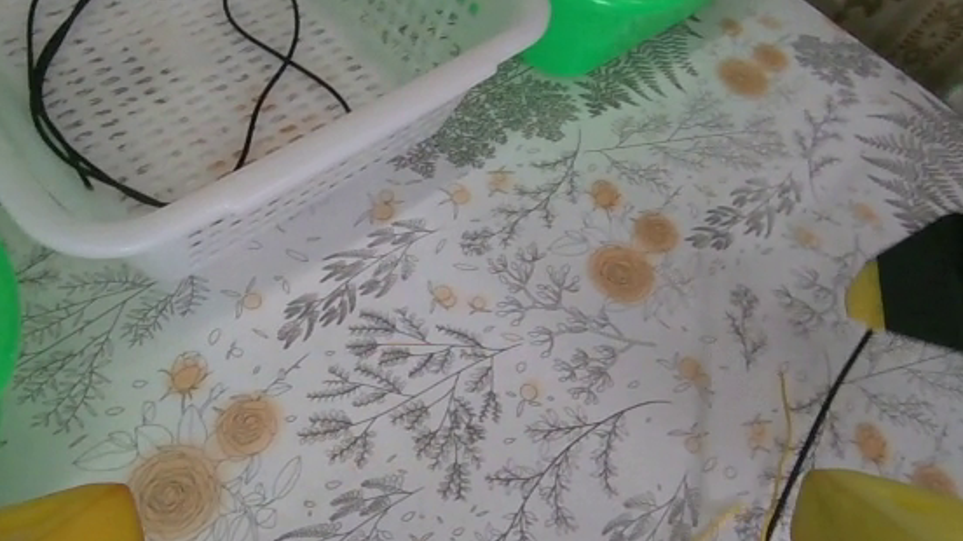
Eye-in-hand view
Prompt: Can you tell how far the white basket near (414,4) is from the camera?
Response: 402 mm

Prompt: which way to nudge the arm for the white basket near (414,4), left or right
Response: left

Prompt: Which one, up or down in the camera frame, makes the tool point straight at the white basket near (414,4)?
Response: up

